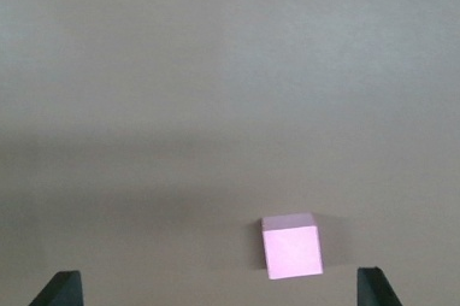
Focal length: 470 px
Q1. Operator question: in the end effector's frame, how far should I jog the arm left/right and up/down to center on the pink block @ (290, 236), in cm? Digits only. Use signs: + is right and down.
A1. (6.0, 14.2)

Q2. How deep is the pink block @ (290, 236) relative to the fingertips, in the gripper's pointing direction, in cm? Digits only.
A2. 37.1

